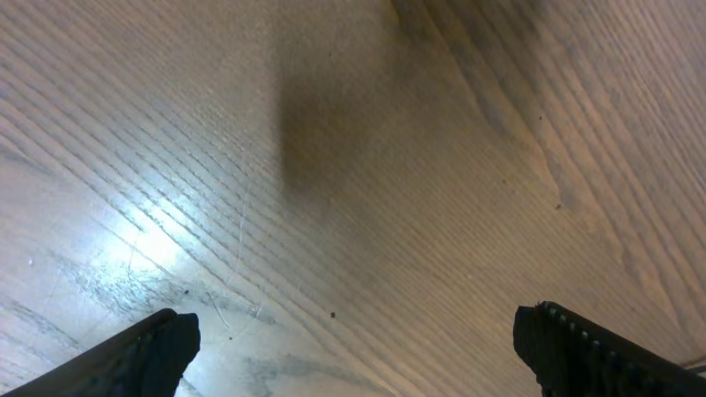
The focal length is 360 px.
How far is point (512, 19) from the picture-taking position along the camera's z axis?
0.218m

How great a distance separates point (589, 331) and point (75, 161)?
0.225 metres

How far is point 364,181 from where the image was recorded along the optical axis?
0.711 ft

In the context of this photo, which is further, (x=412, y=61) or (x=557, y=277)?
(x=557, y=277)

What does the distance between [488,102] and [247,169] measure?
0.152 m

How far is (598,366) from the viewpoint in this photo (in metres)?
0.066

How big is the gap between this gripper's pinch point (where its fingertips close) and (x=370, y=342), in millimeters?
157

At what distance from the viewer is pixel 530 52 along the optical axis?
0.224 m

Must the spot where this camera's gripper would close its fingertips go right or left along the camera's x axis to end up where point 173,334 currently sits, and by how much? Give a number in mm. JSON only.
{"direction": "left", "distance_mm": 45}

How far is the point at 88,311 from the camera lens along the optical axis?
7.73 inches

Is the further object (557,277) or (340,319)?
(557,277)

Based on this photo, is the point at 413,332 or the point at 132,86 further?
the point at 413,332

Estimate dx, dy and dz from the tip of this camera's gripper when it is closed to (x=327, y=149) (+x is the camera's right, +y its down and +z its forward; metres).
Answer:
(-0.016, -0.062, 0.113)

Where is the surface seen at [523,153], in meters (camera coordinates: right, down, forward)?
(0.111, -0.030, 0.237)

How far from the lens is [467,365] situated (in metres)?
0.261

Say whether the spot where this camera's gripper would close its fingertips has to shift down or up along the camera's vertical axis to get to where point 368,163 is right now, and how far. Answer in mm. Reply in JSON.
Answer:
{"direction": "up", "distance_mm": 55}

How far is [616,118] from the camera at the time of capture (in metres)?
0.248

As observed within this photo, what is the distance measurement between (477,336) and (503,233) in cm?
7.8

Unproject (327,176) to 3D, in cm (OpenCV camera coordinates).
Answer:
(-1.7, -1.3, 21.1)

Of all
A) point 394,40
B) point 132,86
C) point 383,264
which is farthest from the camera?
point 383,264

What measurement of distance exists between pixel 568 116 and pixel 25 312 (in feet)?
1.127

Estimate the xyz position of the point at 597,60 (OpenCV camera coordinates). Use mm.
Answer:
(161, -92, 236)

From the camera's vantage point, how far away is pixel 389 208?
22.4 centimetres

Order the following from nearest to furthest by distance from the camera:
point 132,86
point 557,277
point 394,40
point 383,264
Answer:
point 132,86, point 394,40, point 383,264, point 557,277

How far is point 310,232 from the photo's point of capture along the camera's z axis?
0.707 feet

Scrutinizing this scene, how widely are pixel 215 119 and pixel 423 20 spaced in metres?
0.130

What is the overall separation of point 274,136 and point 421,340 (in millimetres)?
168
